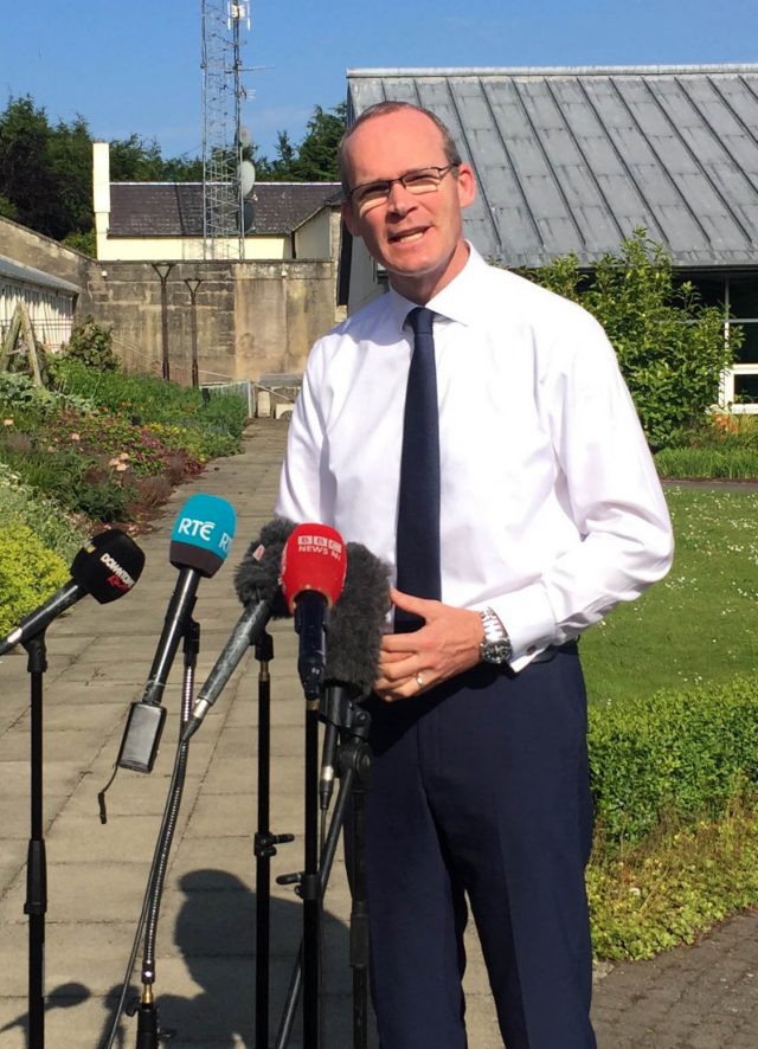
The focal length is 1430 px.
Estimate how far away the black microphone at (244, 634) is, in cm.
236.7
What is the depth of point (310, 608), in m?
2.168
